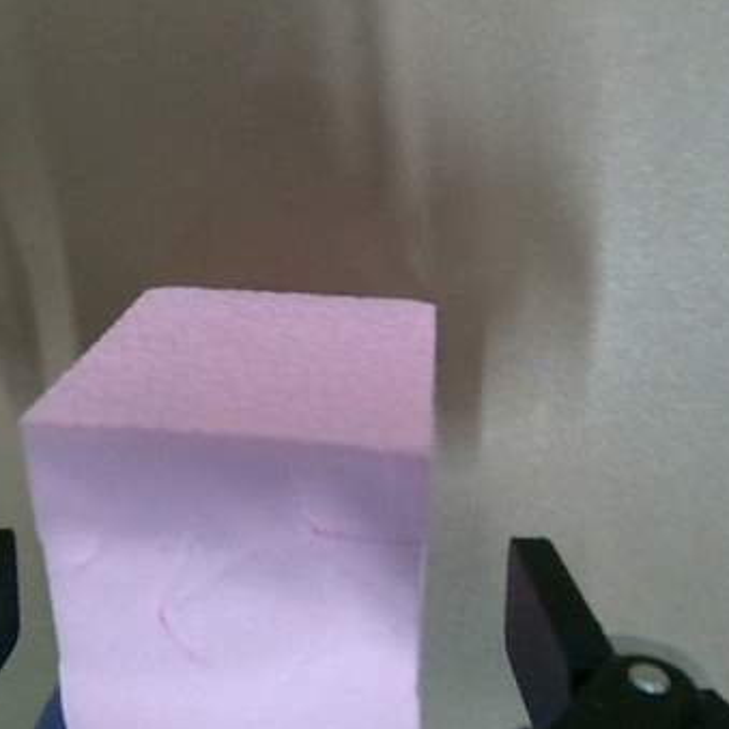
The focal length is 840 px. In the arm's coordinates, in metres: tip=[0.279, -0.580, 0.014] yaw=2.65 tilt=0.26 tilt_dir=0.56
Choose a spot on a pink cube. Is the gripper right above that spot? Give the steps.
Pink cube: pixel (237, 547)
Where the gripper would land: (264, 580)
Error right in the image ~ 0.005 m, after correcting for the viewing angle (in raw pixels, the point is left of the landing spot)
Error up in the image ~ 0.035 m
Image right, in the arm's axes = (cos(yaw), sin(yaw)) = (cos(2.65), sin(2.65)) = (-0.882, 0.472)
Image up, in the arm's axes = (-sin(yaw), cos(yaw)) = (-0.472, -0.882)
Move = error right * image right + error up * image up = 0.005 * (-0.882, 0.472) + 0.035 * (-0.472, -0.882) = (-0.021, -0.029) m
Target = tip + move = (0.279, -0.580) + (-0.021, -0.029) = (0.258, -0.609) m
Length of the move = sqrt((-0.021)**2 + (-0.029)**2) = 0.036 m
Lined up (within 0.02 m)? 0.036 >= 0.02, so no
